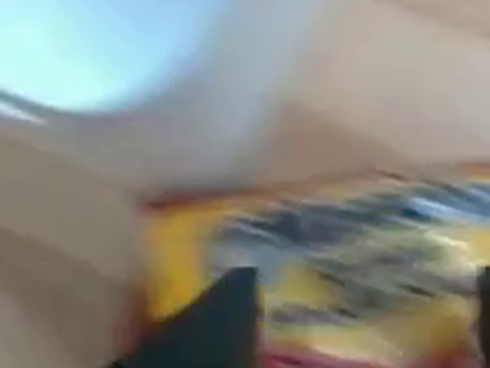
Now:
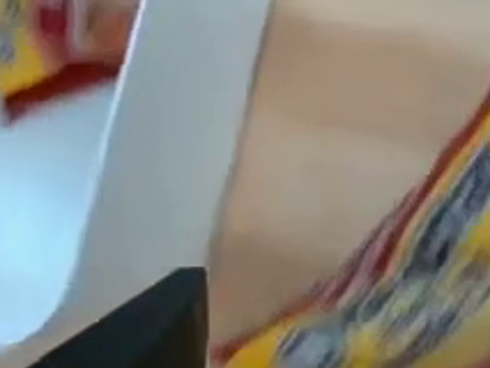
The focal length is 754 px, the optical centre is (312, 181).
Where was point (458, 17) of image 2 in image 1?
out of view
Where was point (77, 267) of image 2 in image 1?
[208, 44]
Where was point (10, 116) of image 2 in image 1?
out of view
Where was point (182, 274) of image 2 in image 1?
on the gripper
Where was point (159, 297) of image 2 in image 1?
on the gripper
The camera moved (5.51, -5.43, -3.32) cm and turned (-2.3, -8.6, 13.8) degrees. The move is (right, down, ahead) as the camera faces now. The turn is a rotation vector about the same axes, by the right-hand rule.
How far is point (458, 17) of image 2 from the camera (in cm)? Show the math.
Same point in image 1: out of view, so can't triangulate
Depth ≈ 26.3 cm
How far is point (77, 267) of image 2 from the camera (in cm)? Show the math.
Same point in image 1: (208, 44)
Lens distortion: small
With the camera's turn undone = (208, 44) rotated by (2.3, 8.6, -13.8) degrees = (287, 30)
Disparity in y = 30 − 267 = -237 px
Pixels from centre = 30 − 181 = -151 px
Depth = (focal length × move down − pixels from centre × move ahead) ÷ disparity = (754 × (-5.43) − (-151) × (-3.32)) ÷ (-237) = (-4094.22 − 501.32) ÷ (-237) = -4595.54 ÷ (-237) = 19.4 cm
